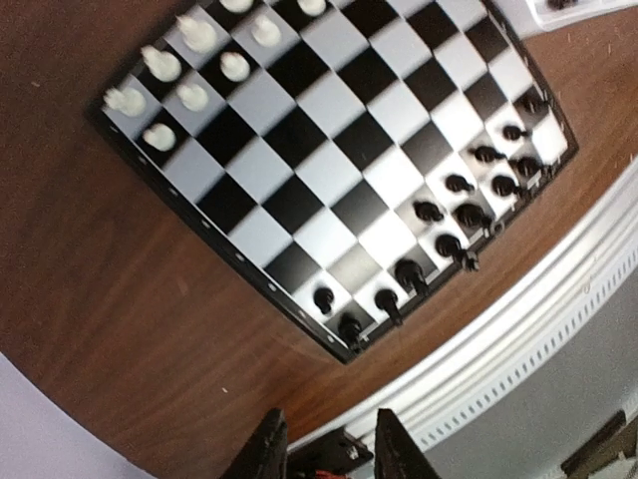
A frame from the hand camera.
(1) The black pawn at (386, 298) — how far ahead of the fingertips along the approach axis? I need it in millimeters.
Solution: 146
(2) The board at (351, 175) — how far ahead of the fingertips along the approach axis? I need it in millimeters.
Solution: 156
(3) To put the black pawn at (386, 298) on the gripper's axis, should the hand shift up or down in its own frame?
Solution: down
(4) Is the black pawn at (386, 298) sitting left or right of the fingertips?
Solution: right
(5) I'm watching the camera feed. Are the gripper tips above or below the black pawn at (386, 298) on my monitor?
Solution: below
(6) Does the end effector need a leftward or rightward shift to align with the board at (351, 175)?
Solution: right
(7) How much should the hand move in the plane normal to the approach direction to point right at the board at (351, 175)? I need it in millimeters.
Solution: right: 13 and up: 42
